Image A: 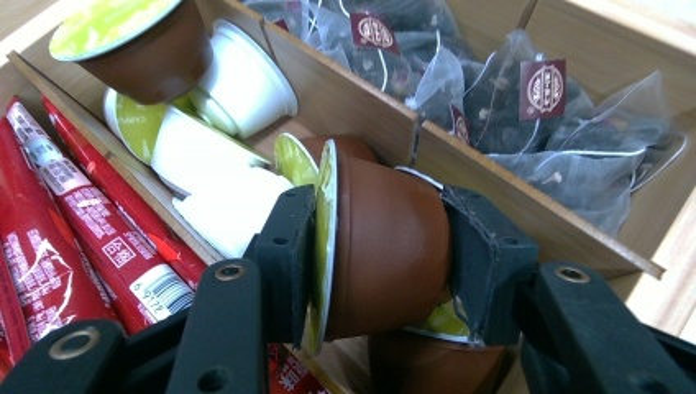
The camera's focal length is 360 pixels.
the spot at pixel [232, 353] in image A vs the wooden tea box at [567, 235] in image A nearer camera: The spot at pixel [232, 353] in image A
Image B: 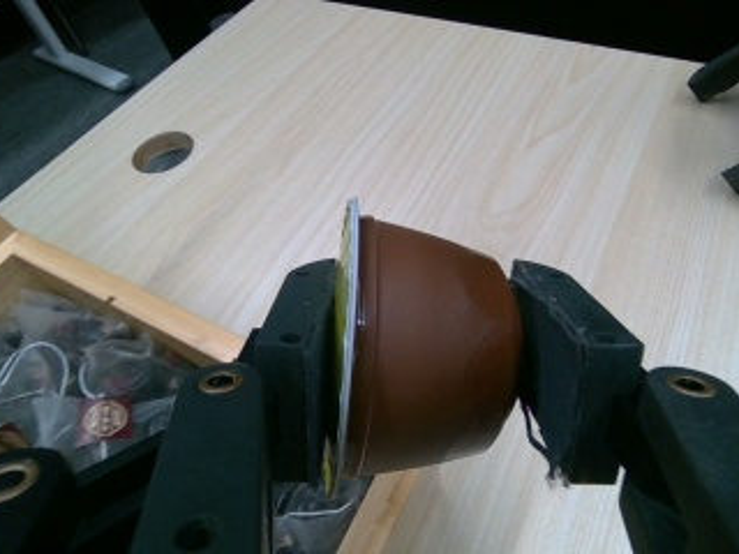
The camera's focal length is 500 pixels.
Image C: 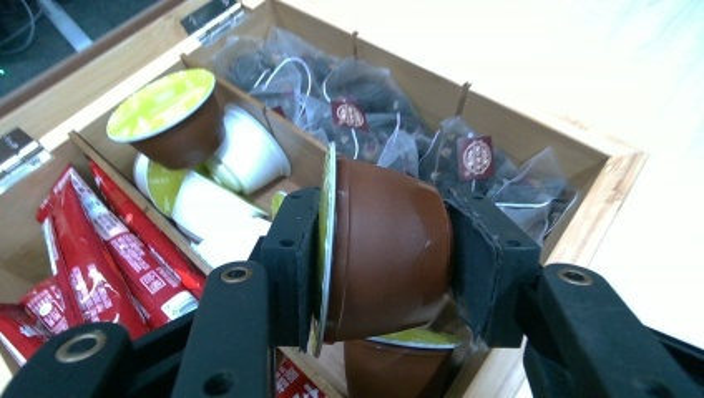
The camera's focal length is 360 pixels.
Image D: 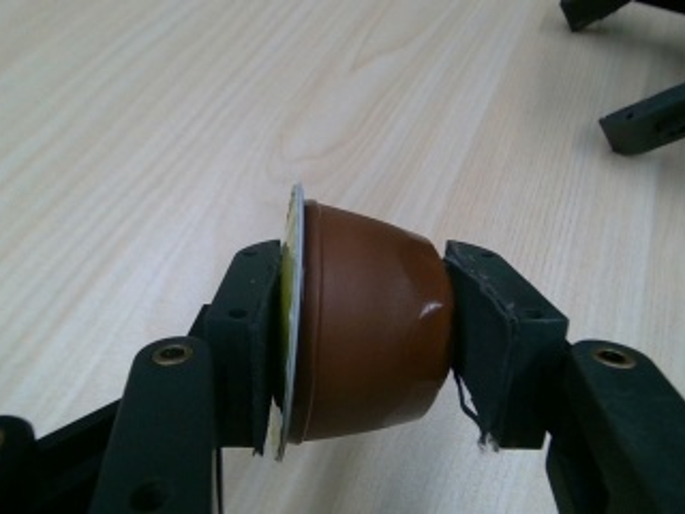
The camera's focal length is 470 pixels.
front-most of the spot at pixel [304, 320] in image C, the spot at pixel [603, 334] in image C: The spot at pixel [603, 334] in image C
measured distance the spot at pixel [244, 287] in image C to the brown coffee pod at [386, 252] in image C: 3.2 centimeters
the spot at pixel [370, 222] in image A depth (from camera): 8.1 centimeters
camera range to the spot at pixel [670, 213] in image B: 30.4 centimeters
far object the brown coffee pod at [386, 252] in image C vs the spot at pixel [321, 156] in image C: The spot at pixel [321, 156] in image C
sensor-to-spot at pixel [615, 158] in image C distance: 14.7 centimeters
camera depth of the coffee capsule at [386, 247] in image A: 8.0 centimeters
